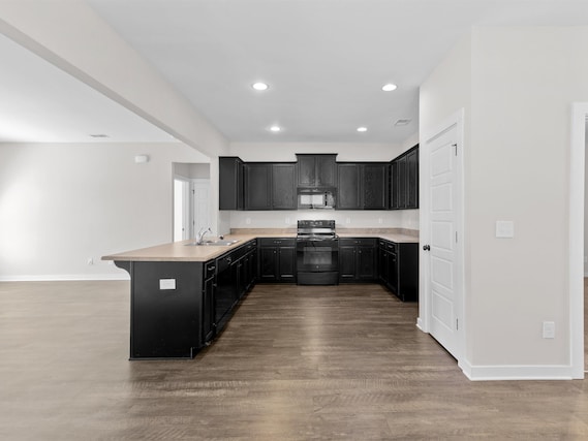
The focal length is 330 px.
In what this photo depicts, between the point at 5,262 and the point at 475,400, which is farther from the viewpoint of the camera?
the point at 5,262

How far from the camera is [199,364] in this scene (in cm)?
285

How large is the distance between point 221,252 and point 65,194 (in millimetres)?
4874

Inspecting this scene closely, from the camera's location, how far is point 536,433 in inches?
72.5

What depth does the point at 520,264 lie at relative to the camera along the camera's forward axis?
8.04 feet

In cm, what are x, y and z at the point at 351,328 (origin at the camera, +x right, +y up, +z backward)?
(64, -119, -361)

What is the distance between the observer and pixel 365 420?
200 centimetres

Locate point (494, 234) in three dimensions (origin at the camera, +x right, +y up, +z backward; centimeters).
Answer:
(154, -11, -247)

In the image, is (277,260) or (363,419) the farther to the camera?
(277,260)

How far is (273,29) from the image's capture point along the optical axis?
255cm

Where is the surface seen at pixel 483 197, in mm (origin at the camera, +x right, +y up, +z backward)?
(1452, 175, -2477)

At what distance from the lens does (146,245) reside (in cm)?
662

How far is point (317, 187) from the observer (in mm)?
6292

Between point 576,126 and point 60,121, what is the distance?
248 inches

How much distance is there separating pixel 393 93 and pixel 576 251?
96.1 inches

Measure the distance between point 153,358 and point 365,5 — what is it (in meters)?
3.27

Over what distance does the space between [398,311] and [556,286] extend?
2056mm

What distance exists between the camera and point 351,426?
1.96 metres

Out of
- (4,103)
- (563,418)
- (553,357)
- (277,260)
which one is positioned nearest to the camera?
(563,418)

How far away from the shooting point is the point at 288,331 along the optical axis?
3593mm

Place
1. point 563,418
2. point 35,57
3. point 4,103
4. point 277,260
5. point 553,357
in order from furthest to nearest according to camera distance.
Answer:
point 277,260 > point 4,103 > point 35,57 > point 553,357 > point 563,418

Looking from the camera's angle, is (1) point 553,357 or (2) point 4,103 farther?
(2) point 4,103

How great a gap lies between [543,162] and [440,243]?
1.06 m
